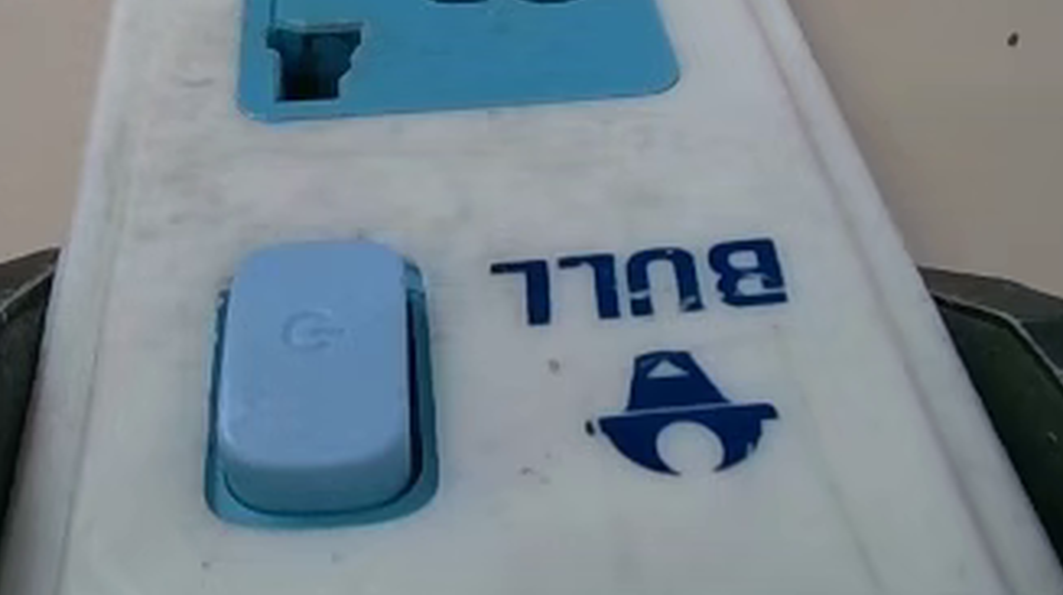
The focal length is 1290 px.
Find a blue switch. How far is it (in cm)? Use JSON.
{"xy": [313, 417], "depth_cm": 6.9}
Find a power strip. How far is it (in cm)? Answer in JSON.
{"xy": [518, 456], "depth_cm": 7.0}
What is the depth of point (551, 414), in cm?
7.2
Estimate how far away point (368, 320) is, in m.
0.074
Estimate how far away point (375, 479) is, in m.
0.068
